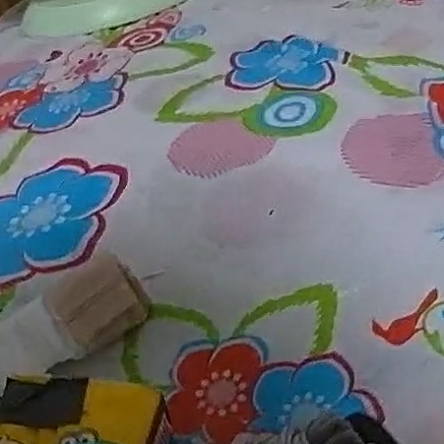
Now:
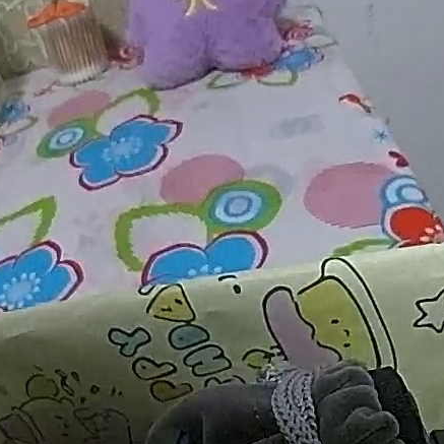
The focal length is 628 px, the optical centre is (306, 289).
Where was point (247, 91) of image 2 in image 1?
out of view
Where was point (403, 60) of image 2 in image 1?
out of view
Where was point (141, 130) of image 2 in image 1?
out of view
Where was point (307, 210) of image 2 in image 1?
out of view
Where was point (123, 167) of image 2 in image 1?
out of view
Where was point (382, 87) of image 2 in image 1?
out of view
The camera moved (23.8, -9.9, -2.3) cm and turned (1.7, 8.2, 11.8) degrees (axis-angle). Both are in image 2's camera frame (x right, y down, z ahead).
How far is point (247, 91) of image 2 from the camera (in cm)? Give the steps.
Match in image 1: out of view, so can't triangulate
Depth: about 46.2 cm
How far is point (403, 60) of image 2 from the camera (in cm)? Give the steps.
Match in image 1: out of view, so can't triangulate
Depth: about 67.2 cm
